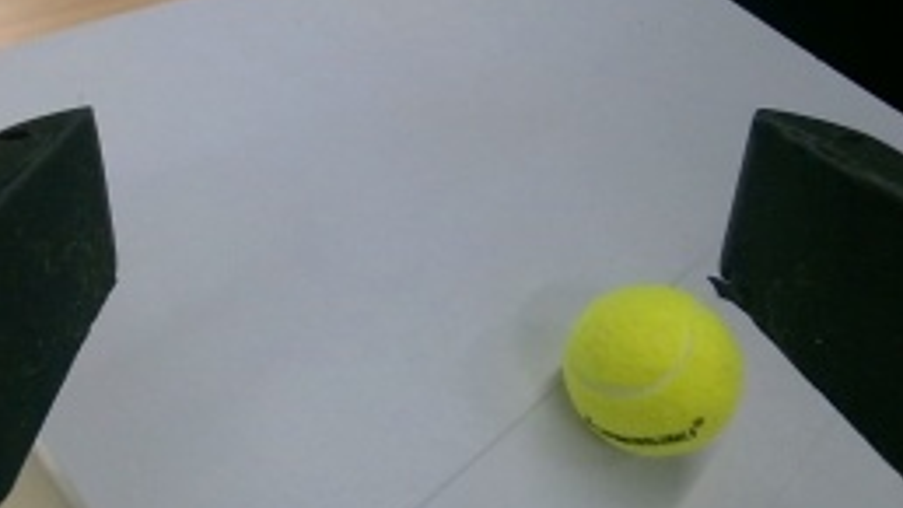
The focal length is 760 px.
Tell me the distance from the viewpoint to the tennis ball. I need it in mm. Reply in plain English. Somewhere near 274 mm.
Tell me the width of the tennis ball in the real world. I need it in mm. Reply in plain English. Just about 63 mm.
